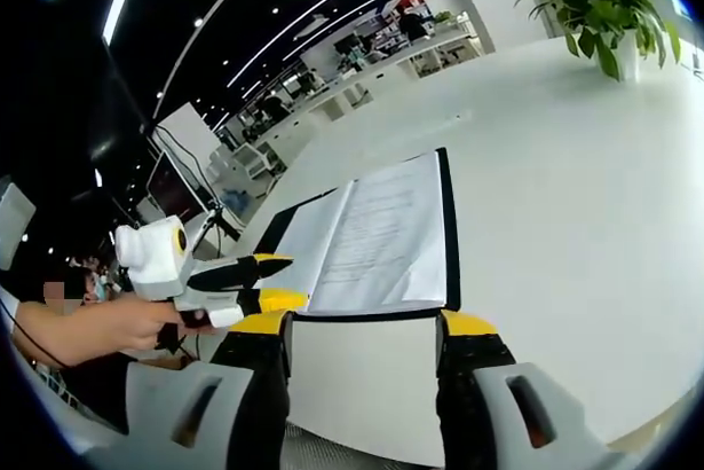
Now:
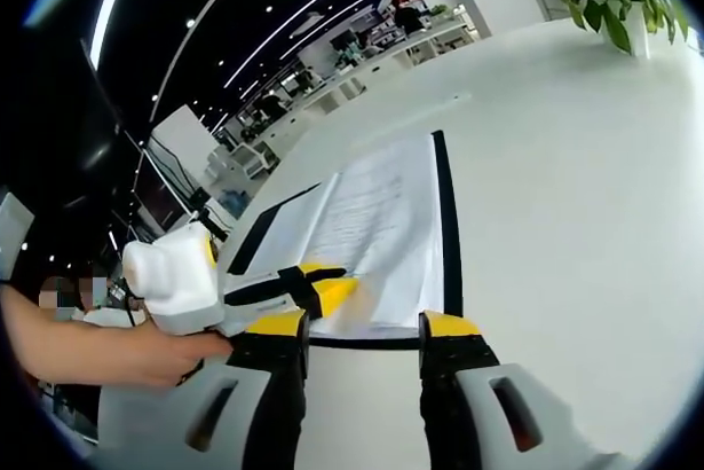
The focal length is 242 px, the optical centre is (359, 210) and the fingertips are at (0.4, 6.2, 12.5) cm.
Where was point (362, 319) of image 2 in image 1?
[376, 303]
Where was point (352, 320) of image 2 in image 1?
[367, 304]
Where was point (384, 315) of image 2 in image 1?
[397, 298]
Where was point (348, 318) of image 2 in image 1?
[365, 303]
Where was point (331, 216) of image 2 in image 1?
[350, 218]
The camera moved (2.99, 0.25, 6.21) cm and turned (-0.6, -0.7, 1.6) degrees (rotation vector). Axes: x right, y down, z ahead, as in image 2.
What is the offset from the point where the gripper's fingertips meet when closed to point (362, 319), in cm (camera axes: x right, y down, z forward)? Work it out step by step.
Same point in image 1: (376, 303)
Lens distortion: too large to triangulate
Depth by eye ≈ 19.1 cm
Right of the camera ≈ 0.3 cm
Down from the camera ≈ 9.2 cm
From the fingertips = (right, down, depth) - fingertips = (0.3, 9.2, 19.1) - (0.4, 6.2, 12.5) = (-0.1, 3.0, 6.6) cm
Would the fingertips close on that exact spot? no
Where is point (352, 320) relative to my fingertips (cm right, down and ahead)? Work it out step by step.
Same point in image 1: (367, 304)
Lens distortion: too large to triangulate
Depth by eye ≈ 19.6 cm
Right of the camera ≈ -0.6 cm
Down from the camera ≈ 9.6 cm
From the fingertips = (right, down, depth) - fingertips = (-0.6, 9.6, 19.6) - (0.4, 6.2, 12.5) = (-1.0, 3.4, 7.1) cm
Would the fingertips close on that exact spot? no
